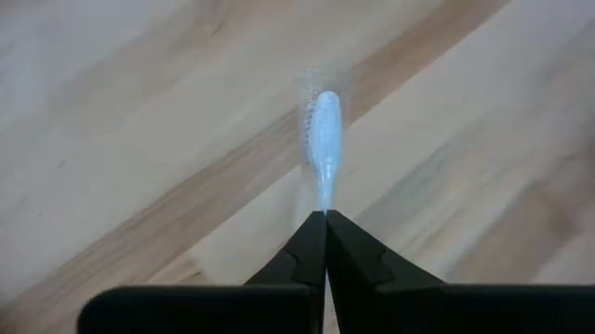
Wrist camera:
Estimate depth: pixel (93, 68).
18.8cm
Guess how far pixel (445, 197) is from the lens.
17.5cm
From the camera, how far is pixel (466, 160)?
17.9cm
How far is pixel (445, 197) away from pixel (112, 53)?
22.3cm
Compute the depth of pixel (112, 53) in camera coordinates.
19.0cm
